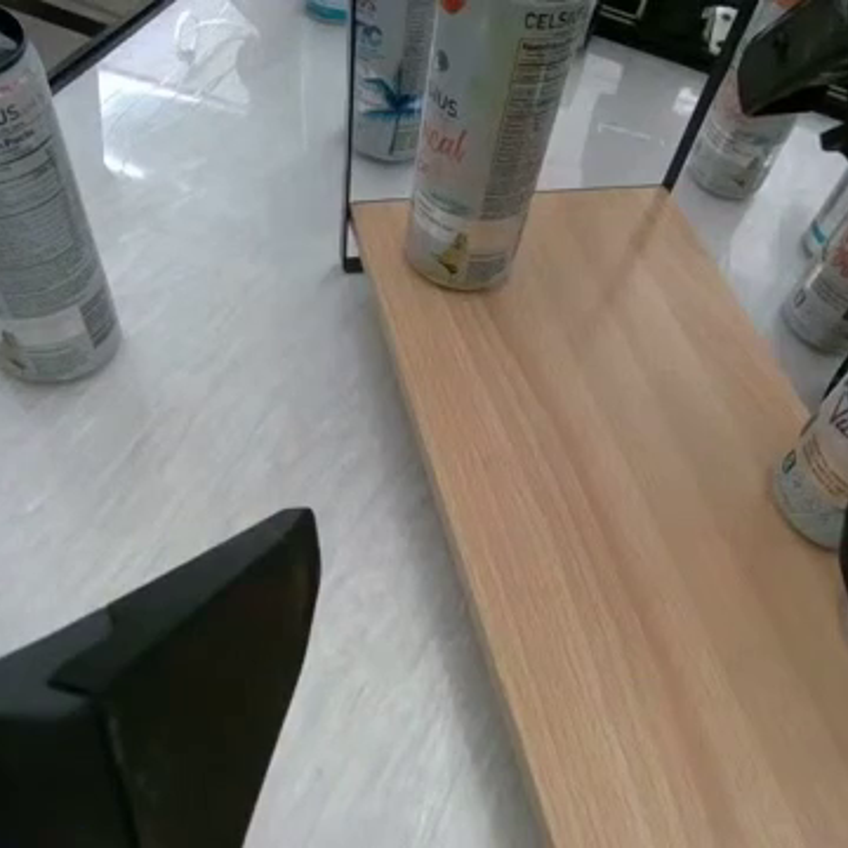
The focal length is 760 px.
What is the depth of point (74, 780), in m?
0.055
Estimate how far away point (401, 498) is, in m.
0.361
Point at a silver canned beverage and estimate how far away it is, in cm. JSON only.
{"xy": [505, 38], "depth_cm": 27.2}
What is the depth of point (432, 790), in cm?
29.0
